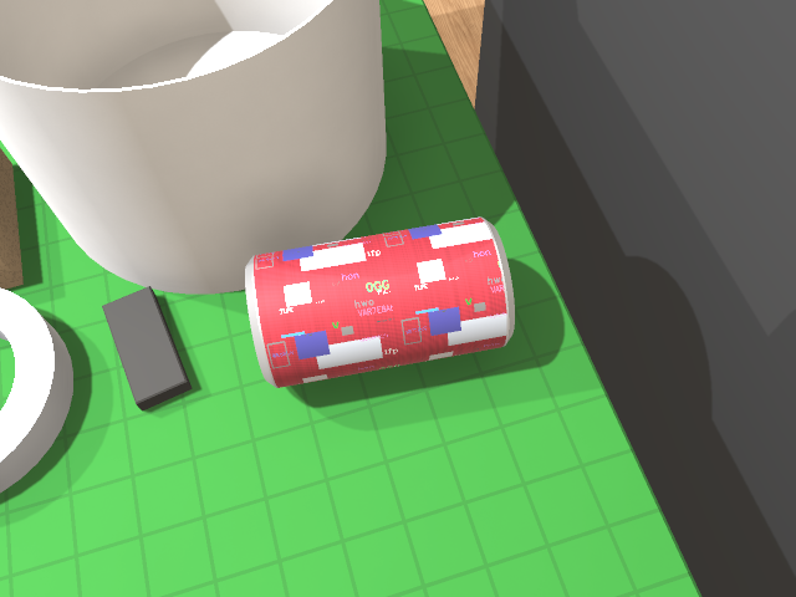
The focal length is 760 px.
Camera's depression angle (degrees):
61
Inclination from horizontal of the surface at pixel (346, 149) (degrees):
90
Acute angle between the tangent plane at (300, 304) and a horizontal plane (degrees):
19
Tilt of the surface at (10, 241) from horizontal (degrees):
90
